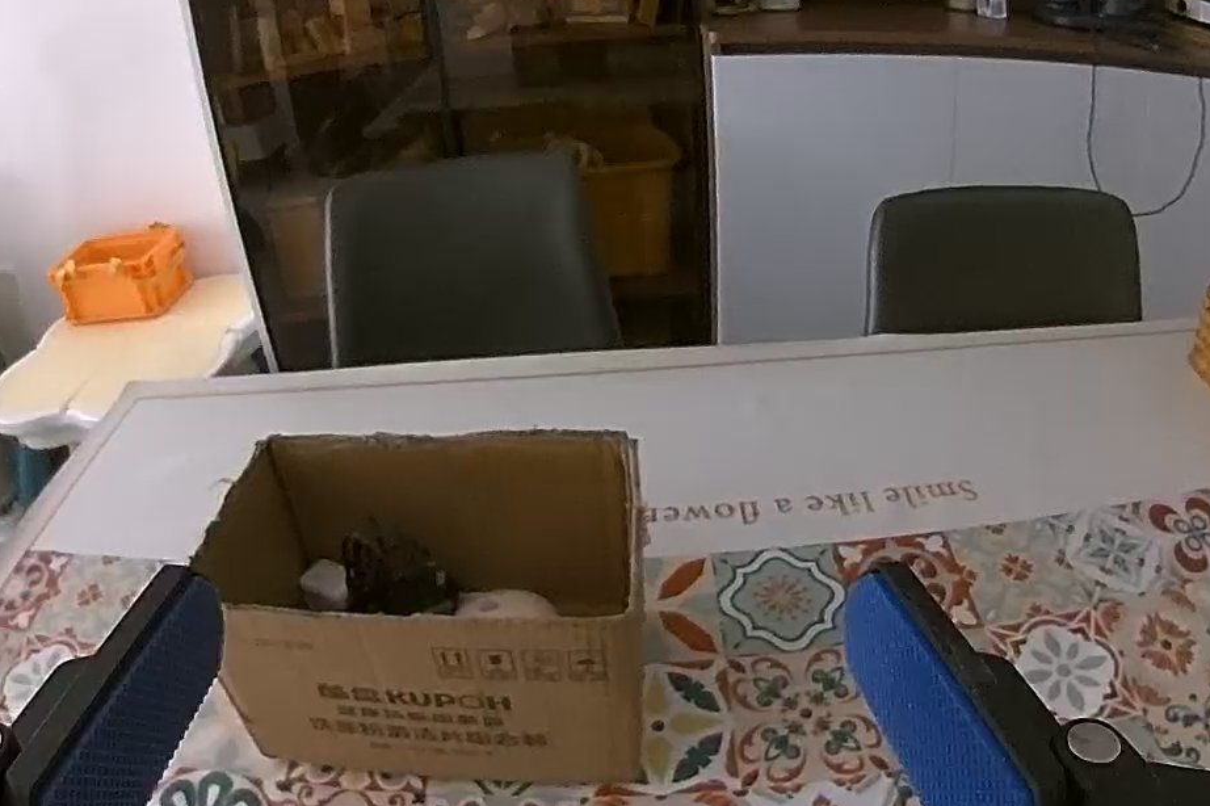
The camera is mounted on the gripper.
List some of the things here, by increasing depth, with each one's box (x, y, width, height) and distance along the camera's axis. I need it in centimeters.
- cardboard box: [193, 432, 450, 350]; 49.9 cm
- dark gray chair: [866, 186, 276, 147]; 79.4 cm
- dark gray chair: [325, 151, 293, 215]; 112.5 cm
- brown wicker basket: [463, 105, 218, 173]; 140.0 cm
- orange plastic basket: [49, 223, 143, 101]; 159.8 cm

